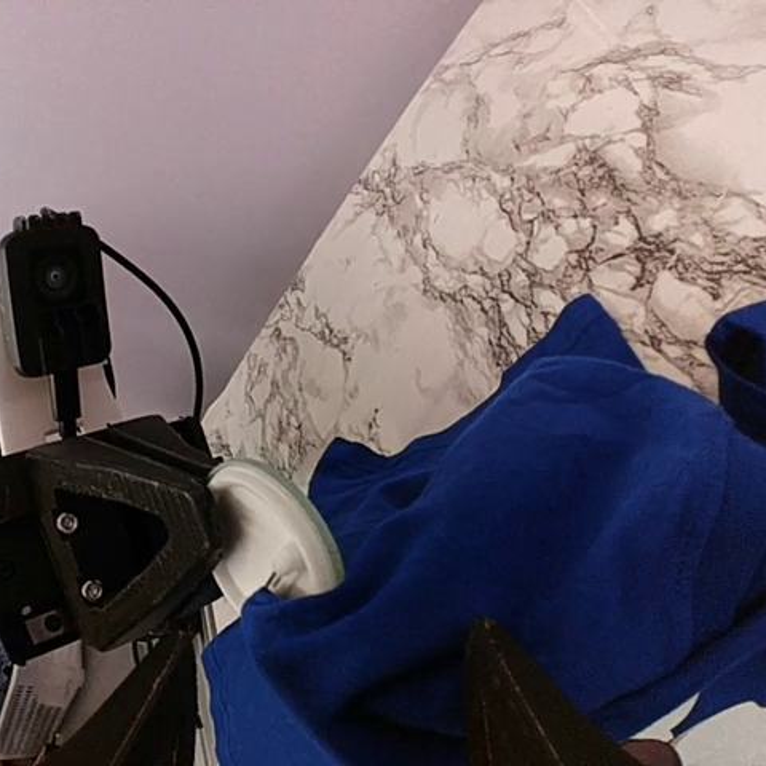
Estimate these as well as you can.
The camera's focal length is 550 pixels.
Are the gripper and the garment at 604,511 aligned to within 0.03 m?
no
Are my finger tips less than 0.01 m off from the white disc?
no
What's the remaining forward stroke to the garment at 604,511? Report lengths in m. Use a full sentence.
The fingertips would draw level with the garment at 604,511 after a forward move of 0.021 m.
